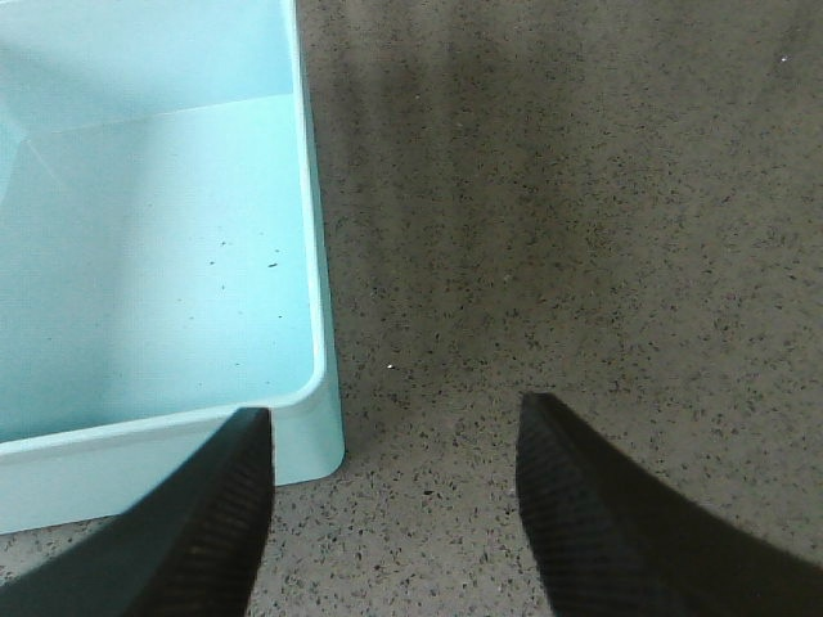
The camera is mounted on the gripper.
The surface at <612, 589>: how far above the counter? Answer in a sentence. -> The surface at <612, 589> is 22.0 cm above the counter.
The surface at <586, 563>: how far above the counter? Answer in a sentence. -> Relative to the counter, the height of the surface at <586, 563> is 21.3 cm.
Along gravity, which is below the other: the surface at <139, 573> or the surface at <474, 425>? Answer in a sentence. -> The one that's lower is the surface at <474, 425>.
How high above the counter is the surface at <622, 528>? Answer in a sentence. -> Relative to the counter, the height of the surface at <622, 528> is 22.6 cm.
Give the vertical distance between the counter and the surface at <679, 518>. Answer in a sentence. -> Relative to the counter, the height of the surface at <679, 518> is 22.4 cm.
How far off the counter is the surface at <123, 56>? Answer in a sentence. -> The surface at <123, 56> is 5.3 cm above the counter.
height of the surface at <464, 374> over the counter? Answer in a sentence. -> Measured up from the counter, the surface at <464, 374> is at 0.0 cm.
